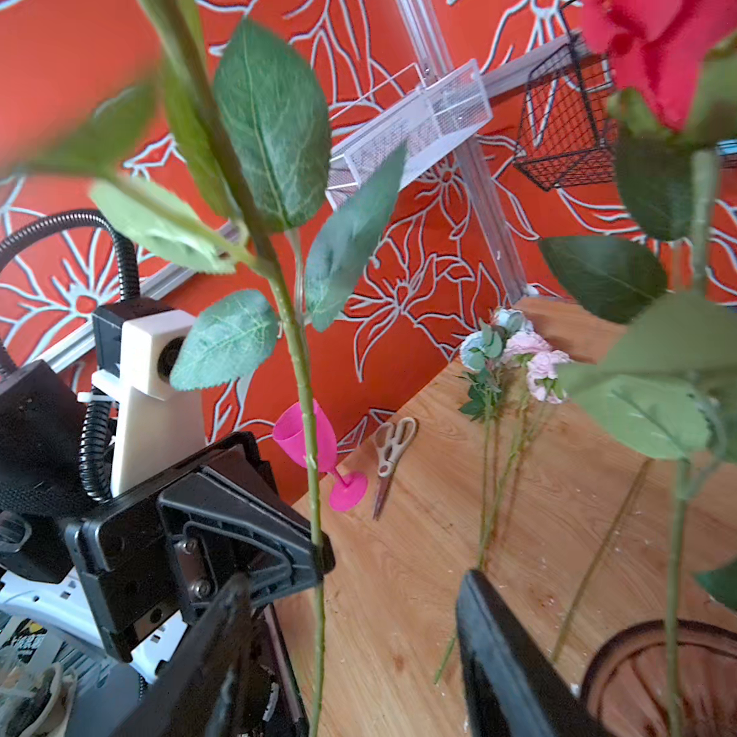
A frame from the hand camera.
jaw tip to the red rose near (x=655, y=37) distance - 0.158 metres
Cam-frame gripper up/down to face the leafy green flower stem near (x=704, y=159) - up
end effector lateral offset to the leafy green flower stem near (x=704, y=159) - right by 0.105 metres
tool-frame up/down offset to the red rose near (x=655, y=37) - up by 0.111 metres
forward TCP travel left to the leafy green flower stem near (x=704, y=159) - 0.077 metres
